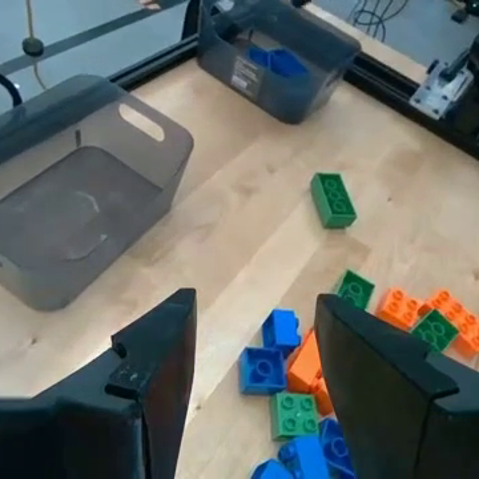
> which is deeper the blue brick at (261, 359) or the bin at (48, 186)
the bin
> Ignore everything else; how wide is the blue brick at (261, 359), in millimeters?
36 millimeters
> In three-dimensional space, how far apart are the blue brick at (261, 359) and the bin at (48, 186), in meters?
0.263 meters
